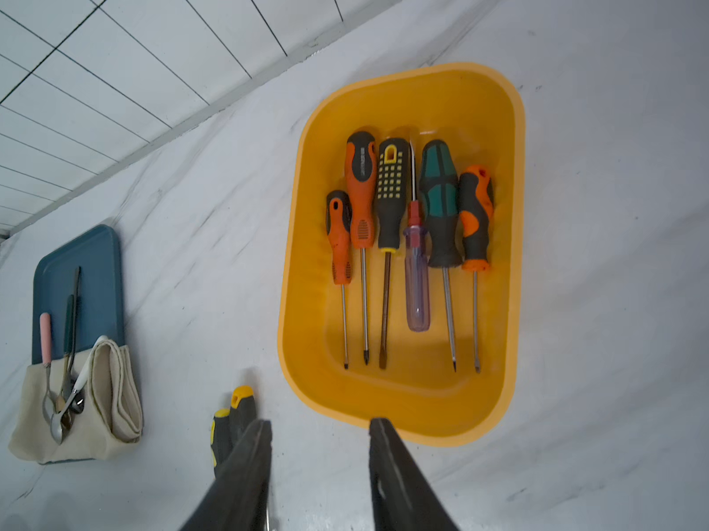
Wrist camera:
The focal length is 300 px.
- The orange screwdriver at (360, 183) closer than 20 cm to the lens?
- no
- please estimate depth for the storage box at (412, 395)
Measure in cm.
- approx. 25.5 cm
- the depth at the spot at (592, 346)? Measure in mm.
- approx. 232 mm
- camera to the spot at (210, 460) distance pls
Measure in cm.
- approx. 31.5 cm
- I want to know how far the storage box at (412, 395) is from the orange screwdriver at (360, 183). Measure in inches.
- approx. 6.9 in
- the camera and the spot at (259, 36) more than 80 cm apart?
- no
